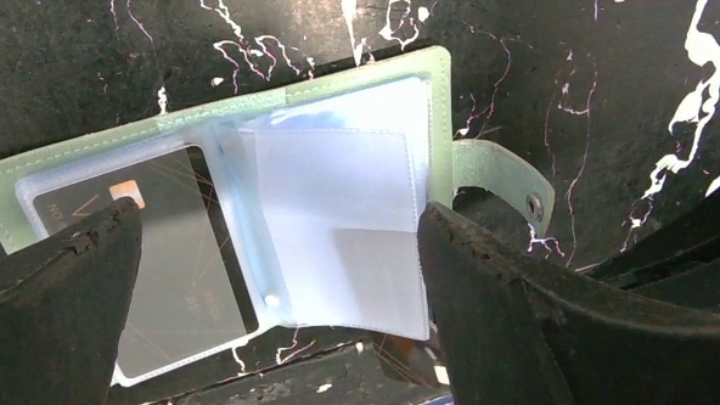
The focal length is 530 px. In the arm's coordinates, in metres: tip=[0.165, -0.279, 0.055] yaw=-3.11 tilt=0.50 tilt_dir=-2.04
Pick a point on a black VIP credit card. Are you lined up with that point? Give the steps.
Black VIP credit card: at (190, 313)
Spot straight below the gripper: (255, 164)
Gap right in the image: about -0.026 m
Gap up in the image: about -0.059 m
Image right, in the arm's axes = (cos(yaw), sin(yaw)) = (cos(-3.11), sin(-3.11)) = (-1.000, -0.032)
Image up, in the arm's axes = (-sin(yaw), cos(yaw)) = (0.032, -1.000)
Move = gap right * image right + gap up * image up = -0.026 * (-1.000, -0.032) + (-0.059) * (0.032, -1.000) = (0.024, 0.060) m
Goal = tip + move = (0.165, -0.279) + (0.024, 0.060) = (0.189, -0.219) m
Distance to move = sqrt(0.024^2 + 0.060^2) = 0.065 m
Lined up (within 0.02 m)? 0.065 >= 0.02, so no
